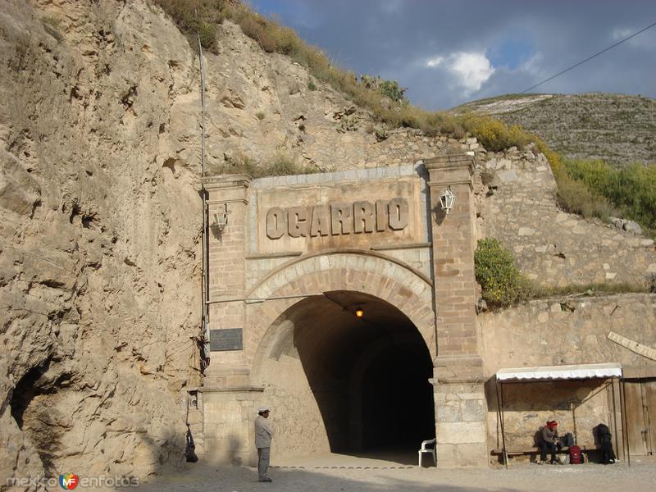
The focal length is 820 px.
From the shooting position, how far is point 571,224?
1803cm

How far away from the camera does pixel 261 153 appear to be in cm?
1934

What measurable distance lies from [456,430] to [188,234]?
6591mm

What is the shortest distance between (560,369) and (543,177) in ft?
17.8

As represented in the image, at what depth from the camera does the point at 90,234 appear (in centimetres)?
1359

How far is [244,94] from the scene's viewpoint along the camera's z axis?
1986cm

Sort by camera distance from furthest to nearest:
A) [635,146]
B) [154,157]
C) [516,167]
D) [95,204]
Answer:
[635,146] → [516,167] → [154,157] → [95,204]

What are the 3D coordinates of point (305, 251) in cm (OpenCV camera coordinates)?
(-45, 11, 1638)

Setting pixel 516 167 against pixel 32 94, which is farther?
pixel 516 167

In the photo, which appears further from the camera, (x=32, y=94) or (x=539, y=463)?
(x=539, y=463)

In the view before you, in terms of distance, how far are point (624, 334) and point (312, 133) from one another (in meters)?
9.38

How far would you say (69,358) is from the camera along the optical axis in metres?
12.2

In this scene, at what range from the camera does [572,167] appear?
2312cm

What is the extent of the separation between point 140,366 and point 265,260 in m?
3.30

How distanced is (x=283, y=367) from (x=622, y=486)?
743 centimetres

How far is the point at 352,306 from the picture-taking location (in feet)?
58.2

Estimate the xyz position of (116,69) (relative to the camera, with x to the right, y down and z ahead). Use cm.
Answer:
(-393, -329, 1534)

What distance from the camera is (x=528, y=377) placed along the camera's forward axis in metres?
15.0

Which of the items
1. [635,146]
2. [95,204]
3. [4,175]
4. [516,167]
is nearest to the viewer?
[4,175]

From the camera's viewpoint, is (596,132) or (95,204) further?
(596,132)

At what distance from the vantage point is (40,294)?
1178 centimetres

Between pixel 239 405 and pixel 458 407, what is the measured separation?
4178mm

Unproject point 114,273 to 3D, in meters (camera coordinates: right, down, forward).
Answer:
(-3.68, 0.47, 14.17)
